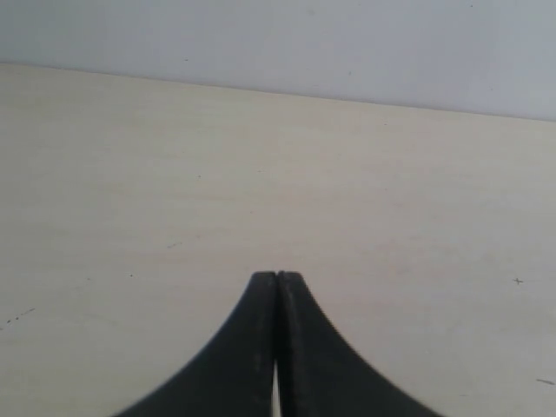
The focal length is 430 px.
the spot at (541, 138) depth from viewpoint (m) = 0.679
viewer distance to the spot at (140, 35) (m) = 0.597
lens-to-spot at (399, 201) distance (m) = 0.479
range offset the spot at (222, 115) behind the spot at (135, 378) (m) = 0.317
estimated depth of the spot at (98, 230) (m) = 0.375
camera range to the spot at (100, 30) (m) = 0.590
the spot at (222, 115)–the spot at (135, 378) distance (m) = 0.387
